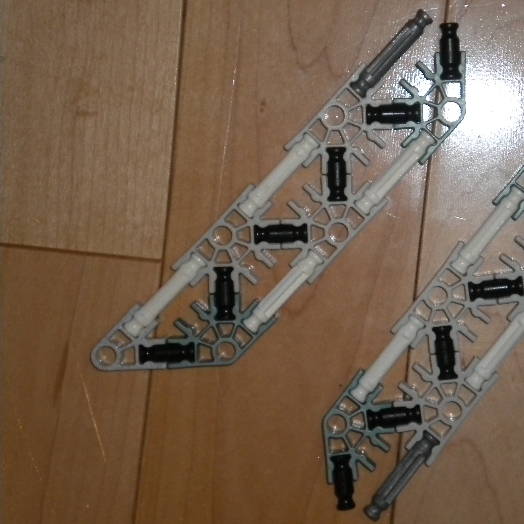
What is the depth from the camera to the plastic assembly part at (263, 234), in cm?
47.4
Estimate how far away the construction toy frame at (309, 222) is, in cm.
47.4
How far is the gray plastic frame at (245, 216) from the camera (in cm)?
47.4
